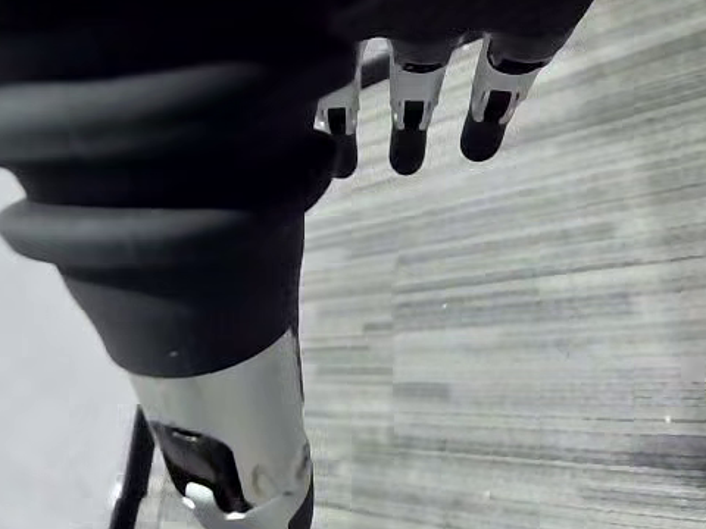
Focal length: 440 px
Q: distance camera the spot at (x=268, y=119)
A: approximately 4.9 centimeters
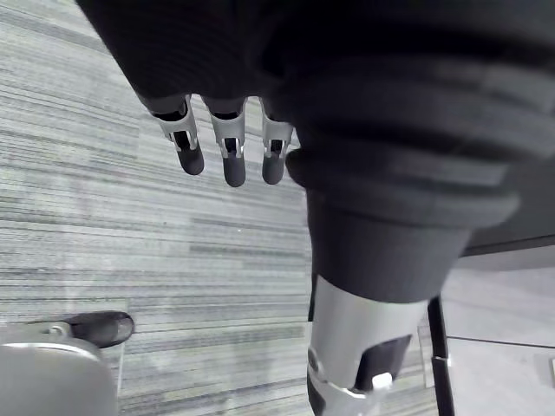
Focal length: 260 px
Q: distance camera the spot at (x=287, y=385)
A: approximately 66.4 centimeters
